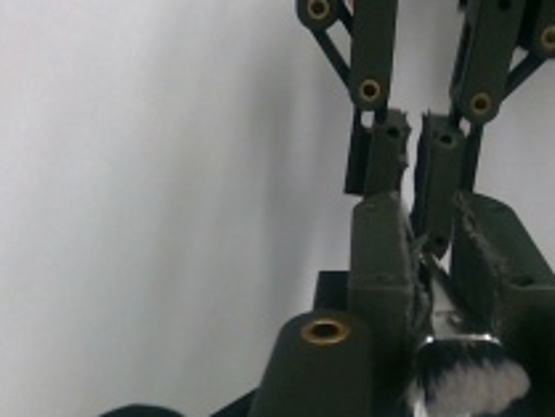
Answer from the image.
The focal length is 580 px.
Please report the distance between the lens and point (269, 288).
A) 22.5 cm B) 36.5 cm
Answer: A)
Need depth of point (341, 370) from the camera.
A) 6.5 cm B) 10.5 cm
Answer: A)
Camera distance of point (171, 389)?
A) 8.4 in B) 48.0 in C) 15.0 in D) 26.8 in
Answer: A)
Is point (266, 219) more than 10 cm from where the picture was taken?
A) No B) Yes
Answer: B)
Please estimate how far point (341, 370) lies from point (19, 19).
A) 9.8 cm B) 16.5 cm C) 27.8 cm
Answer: C)
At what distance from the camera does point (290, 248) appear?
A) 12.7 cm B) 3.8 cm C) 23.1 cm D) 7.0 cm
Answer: C)
